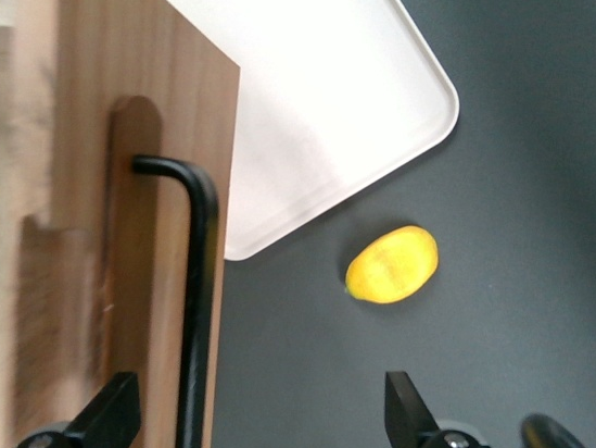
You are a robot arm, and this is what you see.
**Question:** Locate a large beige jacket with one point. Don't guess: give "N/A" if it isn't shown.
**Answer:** N/A

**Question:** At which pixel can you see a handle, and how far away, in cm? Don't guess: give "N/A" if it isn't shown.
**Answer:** 198,333, 13.8 centimeters

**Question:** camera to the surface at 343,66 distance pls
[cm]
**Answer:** 39.1

